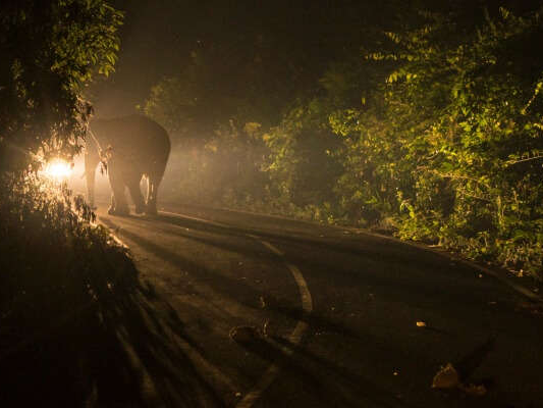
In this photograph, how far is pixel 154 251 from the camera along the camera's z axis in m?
11.4

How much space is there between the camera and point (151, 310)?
7.26m

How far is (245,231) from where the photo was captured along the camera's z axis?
14490 millimetres

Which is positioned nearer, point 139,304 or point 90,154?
point 139,304

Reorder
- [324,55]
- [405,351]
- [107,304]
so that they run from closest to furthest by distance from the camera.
[405,351], [107,304], [324,55]

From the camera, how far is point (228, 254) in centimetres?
1116

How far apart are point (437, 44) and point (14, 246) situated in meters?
10.8

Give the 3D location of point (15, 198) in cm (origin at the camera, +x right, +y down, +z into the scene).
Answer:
(-329, -7, 743)

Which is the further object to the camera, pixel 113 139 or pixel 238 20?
pixel 238 20

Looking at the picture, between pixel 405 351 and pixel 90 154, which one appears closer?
pixel 405 351

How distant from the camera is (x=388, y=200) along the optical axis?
53.0 ft

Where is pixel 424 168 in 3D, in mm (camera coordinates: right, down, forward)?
(3570, -822, 13676)

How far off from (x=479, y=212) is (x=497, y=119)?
210 centimetres

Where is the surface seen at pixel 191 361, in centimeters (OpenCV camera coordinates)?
(-76, 149, 551)

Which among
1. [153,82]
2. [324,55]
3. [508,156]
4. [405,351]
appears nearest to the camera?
[405,351]

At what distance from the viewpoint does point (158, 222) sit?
15.8 meters

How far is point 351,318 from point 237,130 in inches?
746

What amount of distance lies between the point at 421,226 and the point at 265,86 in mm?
12278

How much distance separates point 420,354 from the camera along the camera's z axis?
18.9ft

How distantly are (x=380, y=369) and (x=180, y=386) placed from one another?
1804 millimetres

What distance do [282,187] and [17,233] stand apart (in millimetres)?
14578

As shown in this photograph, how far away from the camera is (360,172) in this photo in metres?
18.0

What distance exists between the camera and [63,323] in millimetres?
6548
